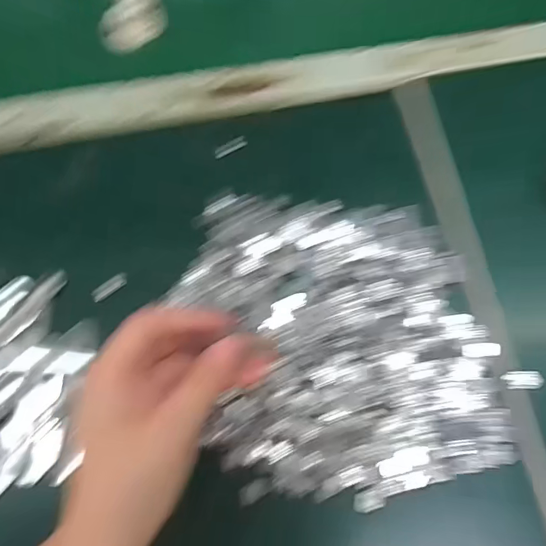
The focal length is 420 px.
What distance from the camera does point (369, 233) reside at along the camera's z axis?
32.0 cm

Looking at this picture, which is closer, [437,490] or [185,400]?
[185,400]

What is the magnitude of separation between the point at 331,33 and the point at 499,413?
3.075ft

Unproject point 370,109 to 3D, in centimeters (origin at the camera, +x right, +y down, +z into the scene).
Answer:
(8.6, -14.4, 36.6)

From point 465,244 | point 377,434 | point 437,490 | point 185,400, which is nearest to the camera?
point 185,400

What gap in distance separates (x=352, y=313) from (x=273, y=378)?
73 millimetres

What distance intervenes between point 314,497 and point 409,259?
0.177 m

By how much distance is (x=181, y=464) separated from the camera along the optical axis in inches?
8.18

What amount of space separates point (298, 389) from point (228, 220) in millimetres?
139

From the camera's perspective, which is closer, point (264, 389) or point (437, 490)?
point (264, 389)

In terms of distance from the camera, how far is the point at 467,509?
446mm

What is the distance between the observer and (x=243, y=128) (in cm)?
36.3

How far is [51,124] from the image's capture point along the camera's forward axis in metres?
0.355

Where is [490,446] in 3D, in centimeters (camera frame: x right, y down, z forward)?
(14.4, 11.4, 27.4)

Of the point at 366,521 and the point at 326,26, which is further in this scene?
the point at 326,26

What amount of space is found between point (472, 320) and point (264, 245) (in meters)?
0.161

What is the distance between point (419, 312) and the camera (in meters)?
0.297

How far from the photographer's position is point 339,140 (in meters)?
0.369

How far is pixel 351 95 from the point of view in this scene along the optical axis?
36.4cm

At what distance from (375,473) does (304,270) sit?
146mm

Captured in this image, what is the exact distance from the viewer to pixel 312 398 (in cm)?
28.4

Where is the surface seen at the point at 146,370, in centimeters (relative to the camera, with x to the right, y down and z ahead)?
(-6.5, 5.0, 21.4)

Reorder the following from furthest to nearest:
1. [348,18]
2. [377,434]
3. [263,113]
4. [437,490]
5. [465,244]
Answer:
1. [348,18]
2. [437,490]
3. [263,113]
4. [465,244]
5. [377,434]
